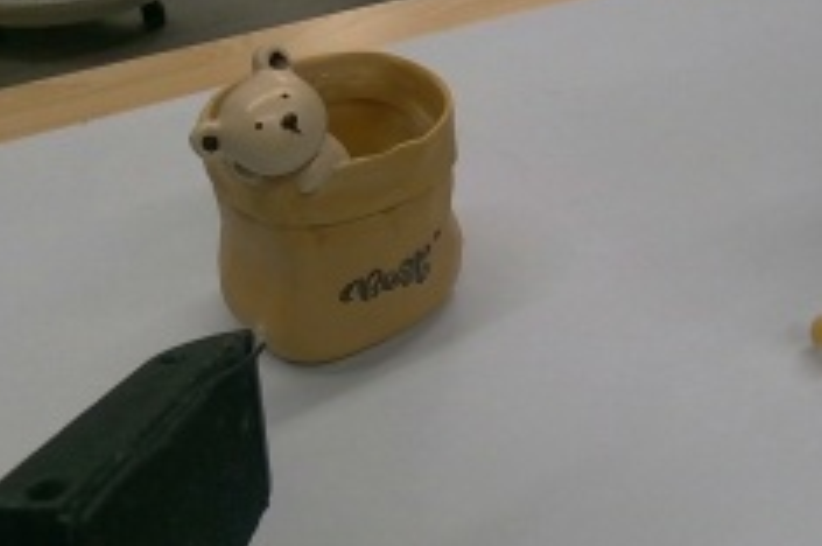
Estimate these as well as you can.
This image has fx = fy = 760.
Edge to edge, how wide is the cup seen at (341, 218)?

7.2 cm

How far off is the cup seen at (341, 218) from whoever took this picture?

22.2 cm

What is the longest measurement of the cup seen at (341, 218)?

10.2 cm

